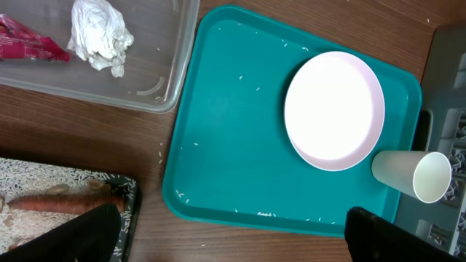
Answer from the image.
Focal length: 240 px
Looking from the gripper camera, is the white tissue or the white plate at (333, 102) the one farther from the fingertips?
A: the white tissue B: the white plate
B: the white plate
Considering the cup and the red wrapper, which is farther from the gripper's fingertip position?
A: the cup B: the red wrapper
A: the cup
